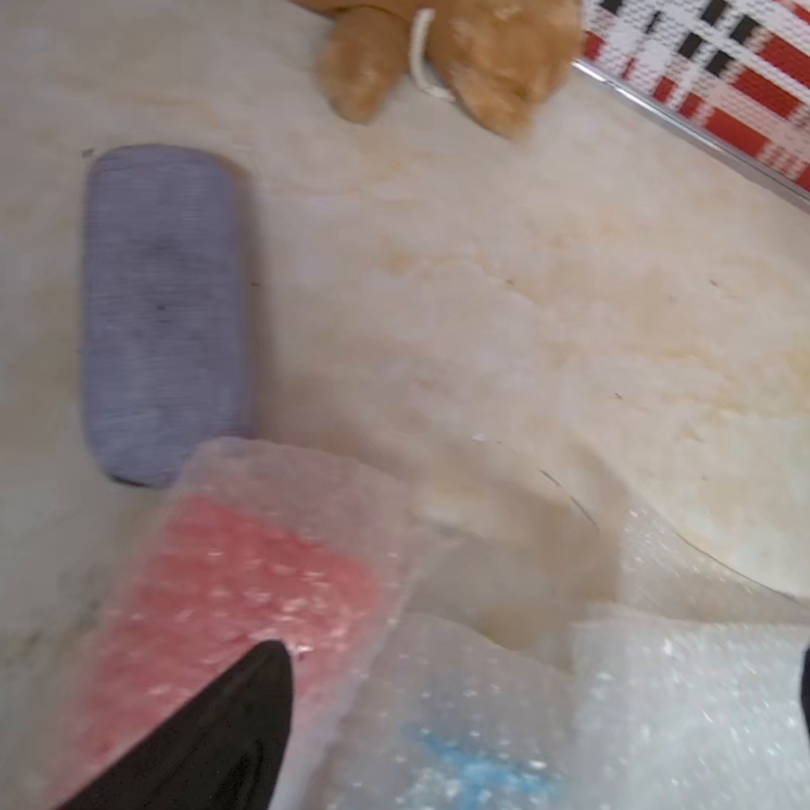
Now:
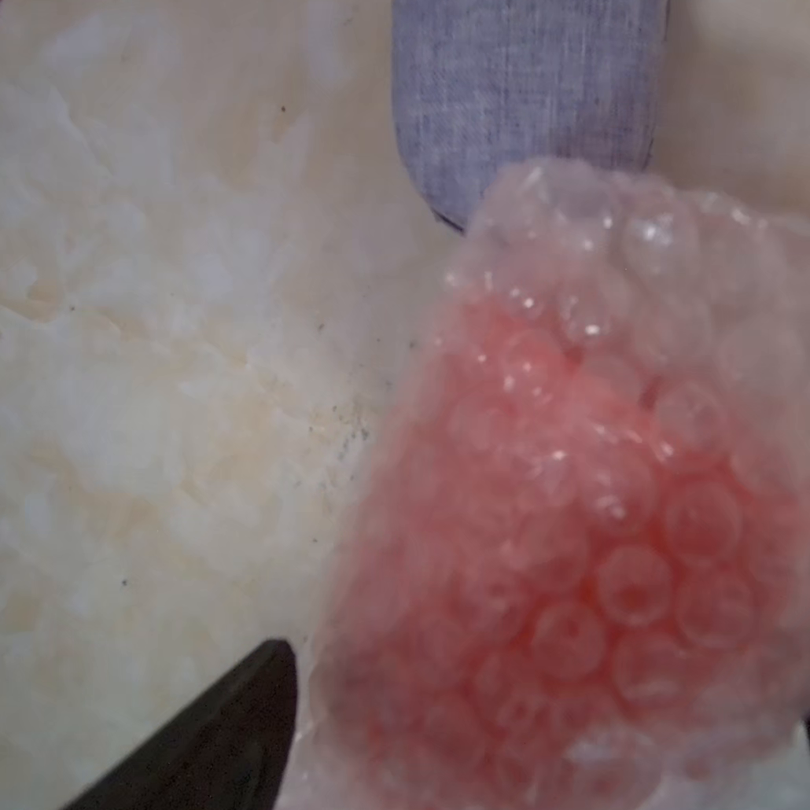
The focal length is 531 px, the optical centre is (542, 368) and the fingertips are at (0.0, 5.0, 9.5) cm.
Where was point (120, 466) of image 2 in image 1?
out of view
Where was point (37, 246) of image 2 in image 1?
out of view
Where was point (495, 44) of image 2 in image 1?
[158, 385]
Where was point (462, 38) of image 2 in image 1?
[135, 384]
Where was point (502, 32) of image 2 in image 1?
[162, 380]
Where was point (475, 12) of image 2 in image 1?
[143, 371]
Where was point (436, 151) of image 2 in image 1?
[119, 441]
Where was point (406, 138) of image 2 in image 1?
[97, 437]
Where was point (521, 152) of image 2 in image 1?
[178, 434]
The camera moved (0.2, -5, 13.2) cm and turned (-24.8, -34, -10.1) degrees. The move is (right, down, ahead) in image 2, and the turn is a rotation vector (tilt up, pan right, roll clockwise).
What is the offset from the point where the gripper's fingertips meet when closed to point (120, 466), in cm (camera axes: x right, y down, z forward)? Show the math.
Same point in image 1: out of view, so can't triangulate
Estimated depth ≈ 17.7 cm
Right of the camera ≈ -14.1 cm
Down from the camera ≈ 3.1 cm
From the fingertips = (right, down, depth) − fingertips = (-14.1, 3.1, 17.7) − (0.0, 5.0, 9.5) = (-14.1, -1.9, 8.2) cm
Between the fingers? no
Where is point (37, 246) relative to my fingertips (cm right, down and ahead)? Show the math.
Same point in image 1: out of view, so can't triangulate
Estimated depth ≈ 17.8 cm
Right of the camera ≈ -17.0 cm
Down from the camera ≈ -3.8 cm
From the fingertips = (right, down, depth) − fingertips = (-17.0, -3.8, 17.8) − (0.0, 5.0, 9.5) = (-17.0, -8.8, 8.3) cm
Between the fingers? no
